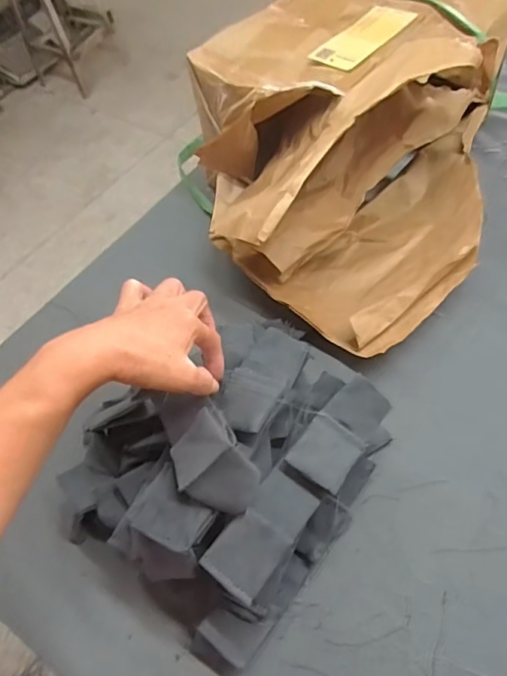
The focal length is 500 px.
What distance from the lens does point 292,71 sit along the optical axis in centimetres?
58.9

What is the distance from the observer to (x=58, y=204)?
215.2 centimetres

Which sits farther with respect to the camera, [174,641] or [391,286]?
[391,286]

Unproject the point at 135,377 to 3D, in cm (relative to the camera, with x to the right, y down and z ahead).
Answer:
(-7.6, 2.6, 33.4)

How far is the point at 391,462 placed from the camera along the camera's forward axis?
0.45 metres

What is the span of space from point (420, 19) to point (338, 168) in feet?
0.59

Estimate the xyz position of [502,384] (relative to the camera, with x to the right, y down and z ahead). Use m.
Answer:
(0.248, 0.046, 0.481)

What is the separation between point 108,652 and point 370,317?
1.234 feet

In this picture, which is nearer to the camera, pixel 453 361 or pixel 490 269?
pixel 453 361

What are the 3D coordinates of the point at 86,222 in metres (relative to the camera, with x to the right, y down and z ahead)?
(-0.638, -0.436, 2.051)

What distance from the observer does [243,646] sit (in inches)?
14.19

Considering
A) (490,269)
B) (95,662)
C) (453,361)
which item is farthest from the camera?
(490,269)

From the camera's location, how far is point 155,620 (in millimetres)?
404

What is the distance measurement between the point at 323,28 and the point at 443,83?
0.16m

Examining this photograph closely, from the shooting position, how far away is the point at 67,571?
438 millimetres

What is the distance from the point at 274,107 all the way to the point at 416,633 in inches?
19.18

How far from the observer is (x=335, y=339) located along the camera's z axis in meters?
0.52

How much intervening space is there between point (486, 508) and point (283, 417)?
0.19 m

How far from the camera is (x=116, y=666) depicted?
1.265 ft

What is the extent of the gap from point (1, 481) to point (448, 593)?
338mm

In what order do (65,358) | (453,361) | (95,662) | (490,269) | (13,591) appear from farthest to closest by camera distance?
(490,269) > (453,361) > (13,591) > (95,662) > (65,358)

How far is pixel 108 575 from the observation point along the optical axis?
16.96 inches

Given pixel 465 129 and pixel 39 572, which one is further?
pixel 465 129
